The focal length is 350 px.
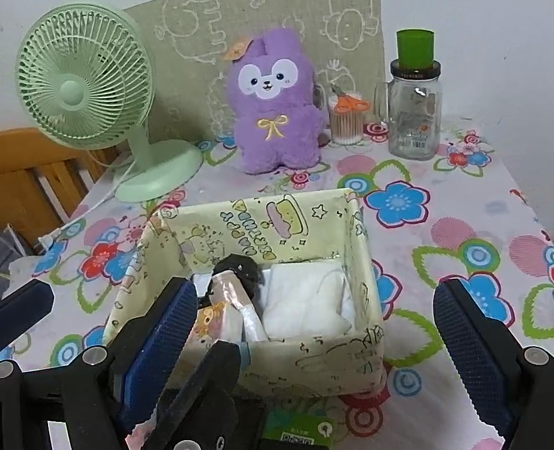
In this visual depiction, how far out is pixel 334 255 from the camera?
0.351 m

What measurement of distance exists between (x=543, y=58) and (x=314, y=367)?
0.655 meters

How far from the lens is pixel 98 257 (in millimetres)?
458

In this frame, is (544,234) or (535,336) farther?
(544,234)

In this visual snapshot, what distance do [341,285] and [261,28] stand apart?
0.434 m

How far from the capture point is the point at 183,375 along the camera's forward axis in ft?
0.771

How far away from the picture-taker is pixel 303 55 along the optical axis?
502mm

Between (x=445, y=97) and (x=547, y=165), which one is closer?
(x=445, y=97)

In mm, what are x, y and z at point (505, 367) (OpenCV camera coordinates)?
(52, 35, 65)

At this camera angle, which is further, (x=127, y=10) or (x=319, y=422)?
(x=127, y=10)

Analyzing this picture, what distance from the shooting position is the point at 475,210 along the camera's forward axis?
38.7 cm

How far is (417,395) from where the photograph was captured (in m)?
0.248

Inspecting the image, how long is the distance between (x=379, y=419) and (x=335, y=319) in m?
0.093

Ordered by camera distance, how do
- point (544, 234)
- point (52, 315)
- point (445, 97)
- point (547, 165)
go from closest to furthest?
1. point (544, 234)
2. point (52, 315)
3. point (445, 97)
4. point (547, 165)

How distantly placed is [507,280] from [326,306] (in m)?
0.193

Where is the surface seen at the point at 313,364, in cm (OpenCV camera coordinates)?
(2.2, 9.1, 21.5)

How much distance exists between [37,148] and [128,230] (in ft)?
1.420

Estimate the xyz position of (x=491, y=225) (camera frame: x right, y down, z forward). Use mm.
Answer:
(252, 6, 364)

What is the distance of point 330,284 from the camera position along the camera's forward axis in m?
0.313

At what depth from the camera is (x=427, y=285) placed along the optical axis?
12.86 inches

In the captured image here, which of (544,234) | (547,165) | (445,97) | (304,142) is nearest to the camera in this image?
(544,234)

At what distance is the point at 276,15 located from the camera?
49.9 centimetres

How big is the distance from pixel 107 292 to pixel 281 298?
234 millimetres
